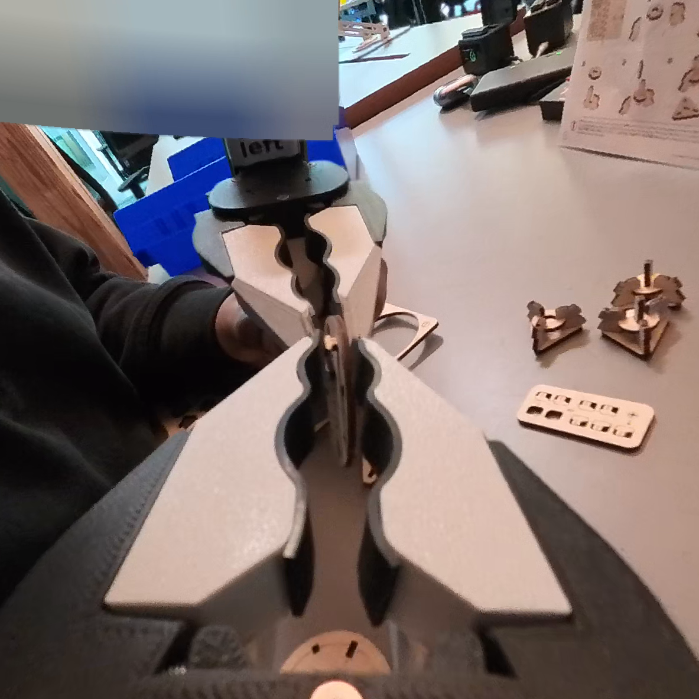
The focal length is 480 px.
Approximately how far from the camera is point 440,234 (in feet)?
1.38

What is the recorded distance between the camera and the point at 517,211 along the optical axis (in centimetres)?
39.5

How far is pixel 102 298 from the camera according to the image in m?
0.37

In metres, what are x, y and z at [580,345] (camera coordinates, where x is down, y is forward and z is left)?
(0.000, 0.257, -0.122)

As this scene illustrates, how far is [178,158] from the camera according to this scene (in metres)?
0.73

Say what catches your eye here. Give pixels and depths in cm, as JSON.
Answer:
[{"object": "wooden disc", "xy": [340, 400], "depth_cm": 14.7}, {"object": "punched card", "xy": [586, 425], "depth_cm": 21.4}, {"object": "blue bin", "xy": [165, 216], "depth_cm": 56.6}, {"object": "open instruction booklet", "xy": [693, 20], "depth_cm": 32.2}]

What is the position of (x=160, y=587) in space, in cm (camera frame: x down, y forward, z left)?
(3.3, 6.3, 2.6)

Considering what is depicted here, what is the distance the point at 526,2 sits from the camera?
9.341ft

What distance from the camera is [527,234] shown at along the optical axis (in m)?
0.36

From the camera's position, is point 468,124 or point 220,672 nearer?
point 220,672

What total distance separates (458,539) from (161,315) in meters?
0.33

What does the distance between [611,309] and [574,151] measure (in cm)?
24.9

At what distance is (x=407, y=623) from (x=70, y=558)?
0.171 feet

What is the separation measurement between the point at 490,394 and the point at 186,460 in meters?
0.20

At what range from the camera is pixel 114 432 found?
0.29 metres

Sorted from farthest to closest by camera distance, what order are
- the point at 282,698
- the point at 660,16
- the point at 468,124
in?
the point at 468,124 > the point at 660,16 > the point at 282,698

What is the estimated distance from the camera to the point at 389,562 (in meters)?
0.07
